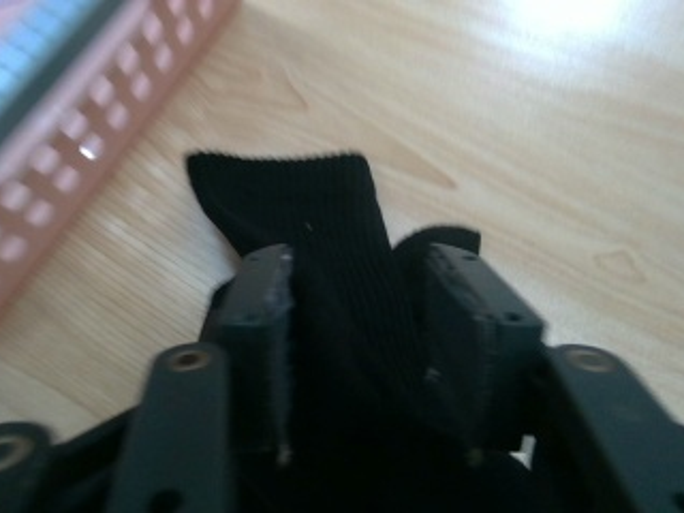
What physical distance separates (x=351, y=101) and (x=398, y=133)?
0.083 ft

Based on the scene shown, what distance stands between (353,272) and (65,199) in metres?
0.11

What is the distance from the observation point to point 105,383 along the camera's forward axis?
0.17 m

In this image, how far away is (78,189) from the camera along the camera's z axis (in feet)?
0.55

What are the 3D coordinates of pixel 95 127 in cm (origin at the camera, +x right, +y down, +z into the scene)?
(-8.7, -4.6, 15.9)

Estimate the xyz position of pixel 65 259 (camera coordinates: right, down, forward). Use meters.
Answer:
(-0.108, 0.001, 0.175)

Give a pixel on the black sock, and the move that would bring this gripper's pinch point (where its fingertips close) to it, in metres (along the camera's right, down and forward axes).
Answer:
(293, 197), offset (-0.022, -0.030, 0.075)

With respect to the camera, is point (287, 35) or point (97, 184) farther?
point (287, 35)

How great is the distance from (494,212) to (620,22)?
0.12 m

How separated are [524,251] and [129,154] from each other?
16.7 centimetres

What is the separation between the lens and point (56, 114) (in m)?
0.13

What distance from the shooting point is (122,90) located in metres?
0.16

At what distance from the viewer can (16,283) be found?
0.539ft

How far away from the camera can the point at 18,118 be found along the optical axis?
0.11m

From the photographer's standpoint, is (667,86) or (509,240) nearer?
(509,240)

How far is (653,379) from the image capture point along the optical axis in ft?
0.60

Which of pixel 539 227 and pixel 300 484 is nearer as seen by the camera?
pixel 300 484

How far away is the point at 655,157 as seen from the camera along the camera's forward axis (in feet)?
0.68
